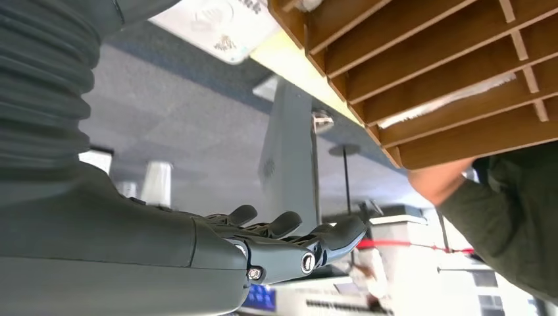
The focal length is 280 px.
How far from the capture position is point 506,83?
0.18 metres

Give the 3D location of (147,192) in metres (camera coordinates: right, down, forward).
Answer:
(-1.287, 0.307, 2.788)

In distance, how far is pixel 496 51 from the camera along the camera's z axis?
0.553 ft

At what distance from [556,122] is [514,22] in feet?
0.27

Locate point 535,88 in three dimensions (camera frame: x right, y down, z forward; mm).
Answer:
(153, -43, 167)

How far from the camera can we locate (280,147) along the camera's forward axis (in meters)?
1.40

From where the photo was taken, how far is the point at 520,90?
174 millimetres

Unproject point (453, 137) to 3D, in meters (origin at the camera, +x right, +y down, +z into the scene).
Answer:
(0.138, -0.019, 0.222)

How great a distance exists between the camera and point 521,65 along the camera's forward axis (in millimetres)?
158

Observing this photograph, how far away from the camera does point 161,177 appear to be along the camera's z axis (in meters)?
2.88

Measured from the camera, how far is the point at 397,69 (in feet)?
0.62

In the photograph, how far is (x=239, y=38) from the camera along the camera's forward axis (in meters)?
0.25

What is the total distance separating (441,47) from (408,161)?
10.3 cm

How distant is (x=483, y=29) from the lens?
0.509ft

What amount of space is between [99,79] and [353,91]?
1.81m

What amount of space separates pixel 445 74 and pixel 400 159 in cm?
8.4

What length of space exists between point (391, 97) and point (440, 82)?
0.113ft

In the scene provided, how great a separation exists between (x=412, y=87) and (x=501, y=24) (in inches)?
2.42
